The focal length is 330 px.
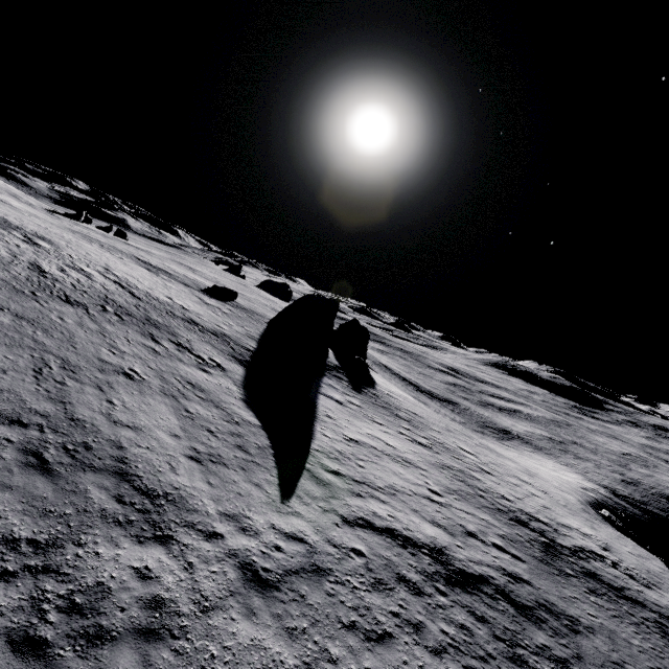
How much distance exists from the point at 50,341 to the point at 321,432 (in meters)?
12.3

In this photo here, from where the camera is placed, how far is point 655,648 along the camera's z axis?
12.3m

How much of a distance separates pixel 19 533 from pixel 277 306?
189 feet

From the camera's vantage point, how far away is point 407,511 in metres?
13.9

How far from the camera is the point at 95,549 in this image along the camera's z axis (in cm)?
702

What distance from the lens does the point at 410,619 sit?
877cm

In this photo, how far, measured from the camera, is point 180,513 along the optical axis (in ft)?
29.1

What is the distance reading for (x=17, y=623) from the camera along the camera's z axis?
539 centimetres

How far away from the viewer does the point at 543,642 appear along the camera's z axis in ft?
33.0

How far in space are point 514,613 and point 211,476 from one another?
1069 cm

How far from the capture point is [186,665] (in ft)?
19.3

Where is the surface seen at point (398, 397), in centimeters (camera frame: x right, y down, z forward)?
(683, 672, 3556)

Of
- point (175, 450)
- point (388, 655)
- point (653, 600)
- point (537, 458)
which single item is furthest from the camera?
point (537, 458)

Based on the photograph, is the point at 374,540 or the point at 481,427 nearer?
the point at 374,540

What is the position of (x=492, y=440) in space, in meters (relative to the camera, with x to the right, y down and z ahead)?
(31.07, 20.82, 65.62)

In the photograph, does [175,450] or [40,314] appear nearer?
[175,450]

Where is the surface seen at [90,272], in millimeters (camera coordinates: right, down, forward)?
(-16099, -4102, 22062)

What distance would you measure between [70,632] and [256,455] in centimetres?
741

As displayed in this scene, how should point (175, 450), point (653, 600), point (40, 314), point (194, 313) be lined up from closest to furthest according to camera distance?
point (175, 450) → point (40, 314) → point (653, 600) → point (194, 313)

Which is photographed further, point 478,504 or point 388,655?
point 478,504

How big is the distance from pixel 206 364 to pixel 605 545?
84.5 feet

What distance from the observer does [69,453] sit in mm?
8758

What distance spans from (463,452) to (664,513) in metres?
65.4
